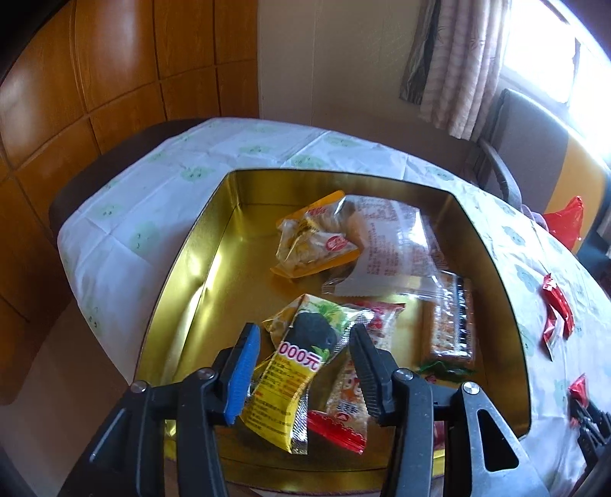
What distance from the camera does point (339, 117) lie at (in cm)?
123.0

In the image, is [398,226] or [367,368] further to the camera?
[398,226]

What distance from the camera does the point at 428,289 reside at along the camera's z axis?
18.0cm

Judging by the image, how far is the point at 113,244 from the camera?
243 mm

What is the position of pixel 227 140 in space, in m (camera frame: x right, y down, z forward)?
(-0.165, -0.272, 0.433)

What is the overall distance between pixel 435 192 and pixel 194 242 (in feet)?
0.890

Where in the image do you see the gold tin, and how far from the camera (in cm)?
(183,267), 17.5 cm

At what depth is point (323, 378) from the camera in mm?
157

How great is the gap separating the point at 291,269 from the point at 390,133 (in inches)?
52.25

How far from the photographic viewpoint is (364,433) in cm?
11.9

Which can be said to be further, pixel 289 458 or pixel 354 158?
pixel 354 158

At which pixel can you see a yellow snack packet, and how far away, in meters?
(293, 377), 0.128 meters

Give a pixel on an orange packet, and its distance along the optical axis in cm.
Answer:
[317, 245], 19.1 cm

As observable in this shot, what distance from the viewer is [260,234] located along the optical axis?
25.7 centimetres

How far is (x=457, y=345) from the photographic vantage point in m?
0.157

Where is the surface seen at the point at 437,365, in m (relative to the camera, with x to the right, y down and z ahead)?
(0.107, 0.079, 0.154)

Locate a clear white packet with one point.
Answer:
(386,251)

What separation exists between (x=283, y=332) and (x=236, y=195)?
0.187 meters

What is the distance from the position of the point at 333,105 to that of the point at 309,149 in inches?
44.19

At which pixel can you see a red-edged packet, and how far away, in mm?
[344, 398], 131 mm

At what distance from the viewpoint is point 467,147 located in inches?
36.71

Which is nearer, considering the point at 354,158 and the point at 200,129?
the point at 354,158
